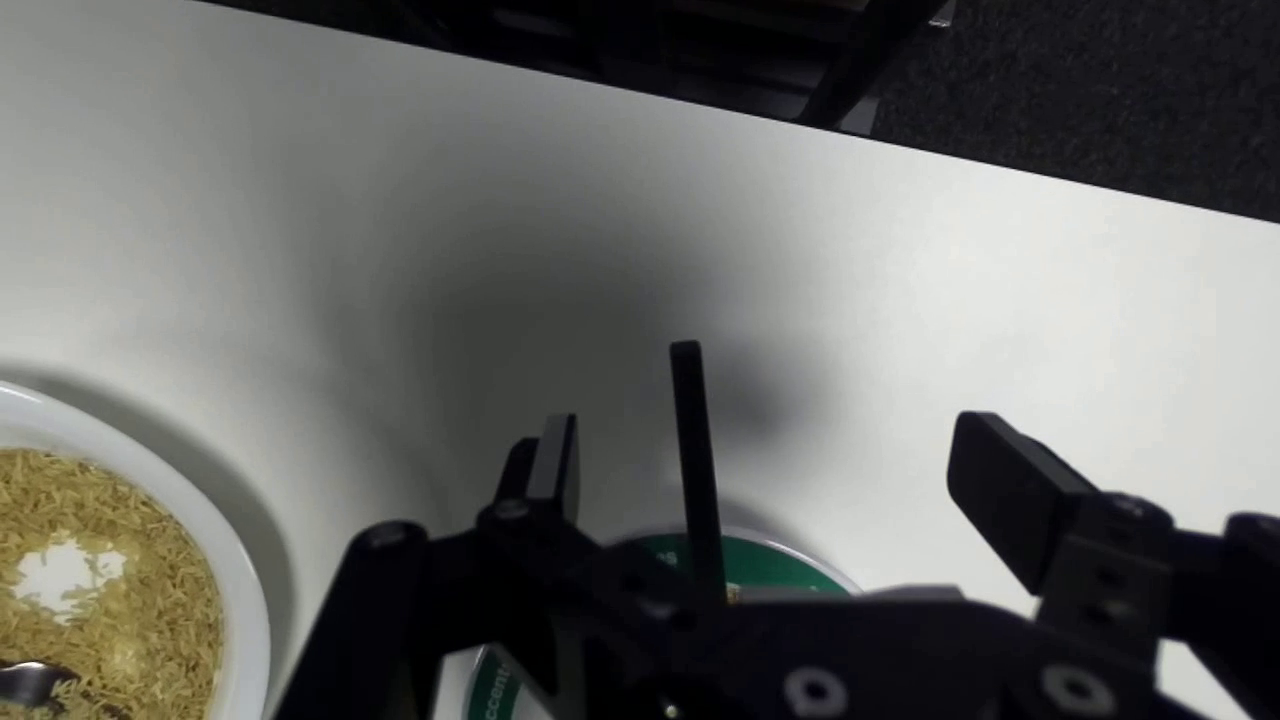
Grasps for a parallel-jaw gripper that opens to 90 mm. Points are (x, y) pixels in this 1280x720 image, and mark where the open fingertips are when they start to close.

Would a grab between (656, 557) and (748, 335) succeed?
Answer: Yes

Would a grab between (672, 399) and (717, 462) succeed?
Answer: No

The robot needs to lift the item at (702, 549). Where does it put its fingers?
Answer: [[647, 445], [746, 438]]

